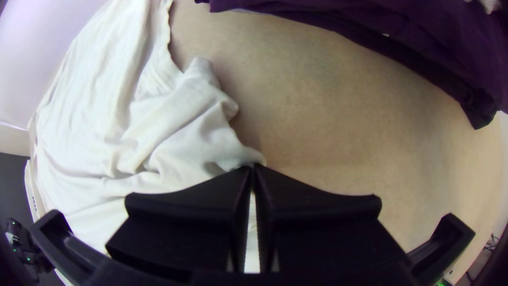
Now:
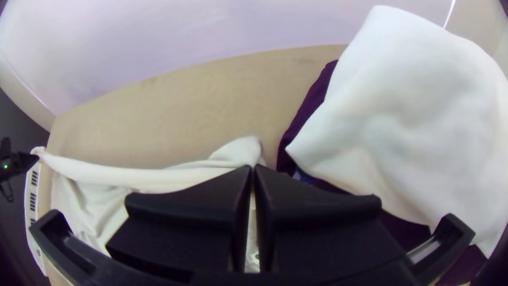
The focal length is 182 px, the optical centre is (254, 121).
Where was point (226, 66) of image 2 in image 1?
out of view
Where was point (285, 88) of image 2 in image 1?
out of view
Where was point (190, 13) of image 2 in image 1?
out of view
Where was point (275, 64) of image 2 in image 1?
out of view
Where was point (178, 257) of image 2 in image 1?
on the gripper
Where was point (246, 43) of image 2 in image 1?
out of view
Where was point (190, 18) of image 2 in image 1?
out of view
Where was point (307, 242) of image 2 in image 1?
on the gripper
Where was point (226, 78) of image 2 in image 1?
out of view
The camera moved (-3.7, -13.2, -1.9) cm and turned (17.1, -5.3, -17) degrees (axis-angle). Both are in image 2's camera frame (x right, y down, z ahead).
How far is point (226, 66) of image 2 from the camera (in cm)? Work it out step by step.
Same point in image 1: out of view, so can't triangulate
Depth by eye ≈ 30.5 cm
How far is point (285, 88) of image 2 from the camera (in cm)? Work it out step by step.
Same point in image 1: out of view, so can't triangulate
Depth by eye ≈ 26.4 cm
